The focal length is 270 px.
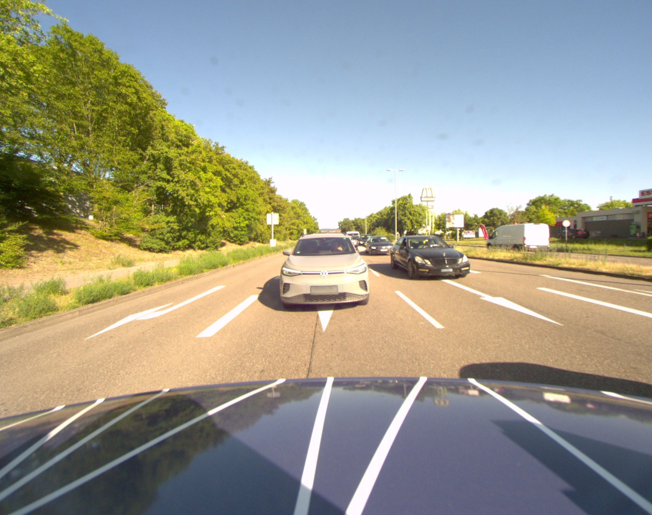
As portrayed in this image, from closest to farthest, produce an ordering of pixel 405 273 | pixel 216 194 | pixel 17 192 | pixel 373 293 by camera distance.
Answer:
pixel 373 293, pixel 405 273, pixel 17 192, pixel 216 194

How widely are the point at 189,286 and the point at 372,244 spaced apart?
44.5ft

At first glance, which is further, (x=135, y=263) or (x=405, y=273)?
(x=135, y=263)

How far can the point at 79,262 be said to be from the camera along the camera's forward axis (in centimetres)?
1220

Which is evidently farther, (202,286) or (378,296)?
(202,286)

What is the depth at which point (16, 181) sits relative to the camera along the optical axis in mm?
11834

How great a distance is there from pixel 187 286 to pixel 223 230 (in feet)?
48.8

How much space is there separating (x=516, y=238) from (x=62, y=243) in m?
29.4

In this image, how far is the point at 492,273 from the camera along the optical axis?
10687 mm

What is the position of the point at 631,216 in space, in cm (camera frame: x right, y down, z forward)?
(4254, -573, 3719)

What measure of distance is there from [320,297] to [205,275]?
8368 millimetres

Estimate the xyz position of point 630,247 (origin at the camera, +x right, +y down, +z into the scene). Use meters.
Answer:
(28.14, -0.93, 24.82)

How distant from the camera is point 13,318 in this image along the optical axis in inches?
205

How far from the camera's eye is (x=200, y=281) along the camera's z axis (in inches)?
449

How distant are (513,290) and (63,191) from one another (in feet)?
61.7

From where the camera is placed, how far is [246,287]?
9.75 m

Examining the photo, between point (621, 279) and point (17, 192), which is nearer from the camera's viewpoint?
point (621, 279)

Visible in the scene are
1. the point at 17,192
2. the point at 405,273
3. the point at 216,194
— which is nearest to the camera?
the point at 405,273

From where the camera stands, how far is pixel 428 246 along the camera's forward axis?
11.1m

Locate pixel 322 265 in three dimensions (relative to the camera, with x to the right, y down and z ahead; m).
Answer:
(-0.06, 0.17, 5.79)

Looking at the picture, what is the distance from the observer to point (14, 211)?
12.6 metres

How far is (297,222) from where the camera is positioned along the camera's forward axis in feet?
253

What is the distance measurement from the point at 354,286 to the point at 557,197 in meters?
79.6
